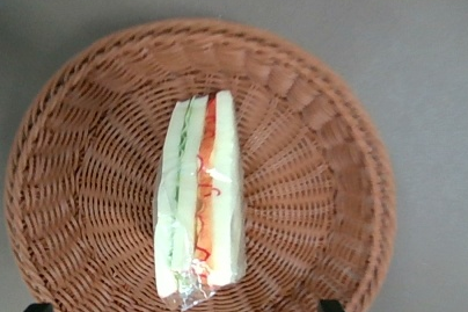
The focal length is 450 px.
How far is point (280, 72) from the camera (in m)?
0.324
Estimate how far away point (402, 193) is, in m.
0.381
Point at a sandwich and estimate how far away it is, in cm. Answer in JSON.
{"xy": [200, 195], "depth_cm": 29.6}
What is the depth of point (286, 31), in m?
0.358
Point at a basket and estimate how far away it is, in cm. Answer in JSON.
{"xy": [79, 108], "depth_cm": 34.4}
